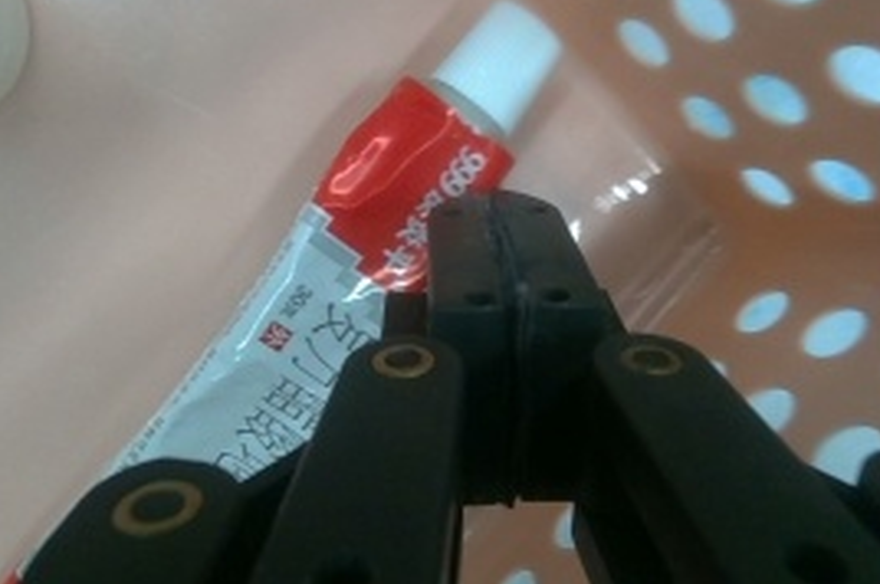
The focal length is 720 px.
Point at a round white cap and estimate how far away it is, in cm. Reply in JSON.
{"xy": [500, 63], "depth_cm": 10.4}
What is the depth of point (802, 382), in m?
0.10
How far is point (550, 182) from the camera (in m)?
0.13
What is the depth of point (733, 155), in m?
0.11
